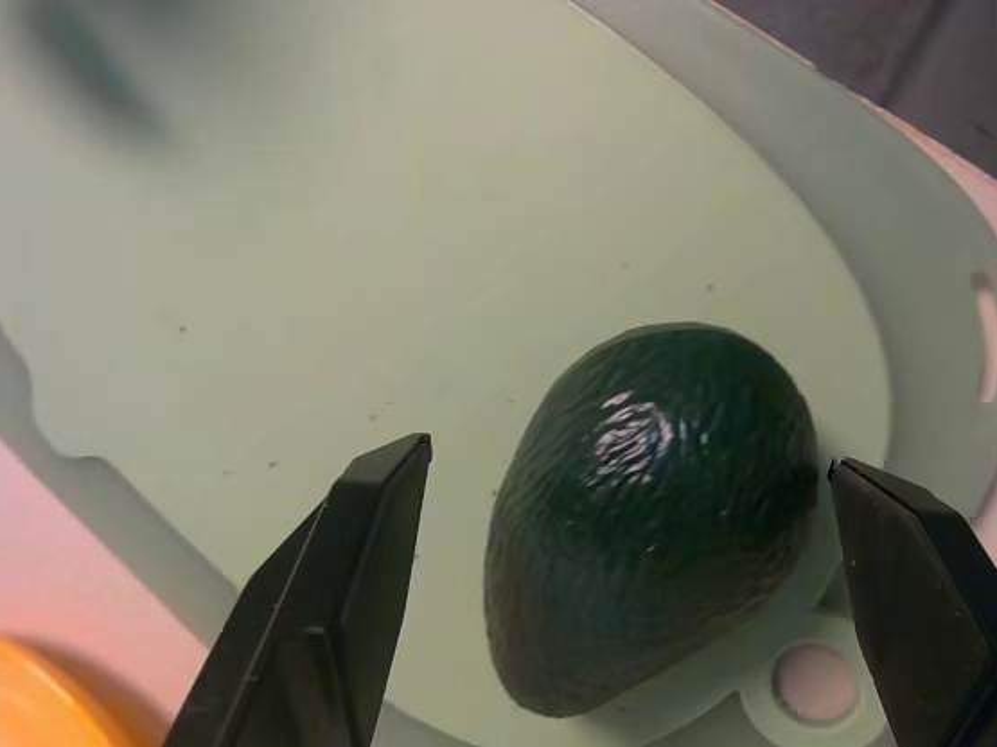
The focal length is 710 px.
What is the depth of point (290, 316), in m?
0.21
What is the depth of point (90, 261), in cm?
23.2
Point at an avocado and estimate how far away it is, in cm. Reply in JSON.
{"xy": [649, 512], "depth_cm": 11.7}
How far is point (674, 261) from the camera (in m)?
0.17
